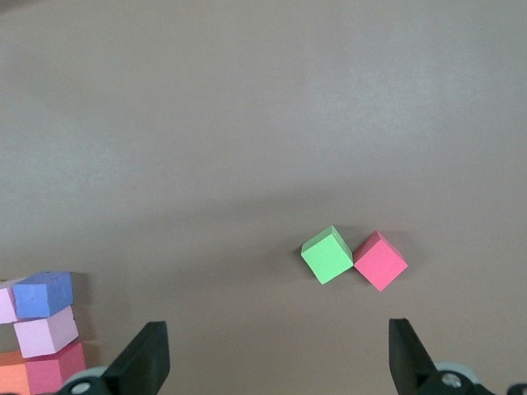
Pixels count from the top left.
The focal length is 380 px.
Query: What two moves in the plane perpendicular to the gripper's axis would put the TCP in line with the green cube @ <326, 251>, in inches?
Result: right 1.9 inches, down 3.3 inches
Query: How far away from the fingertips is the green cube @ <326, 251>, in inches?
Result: roughly 16.4 inches
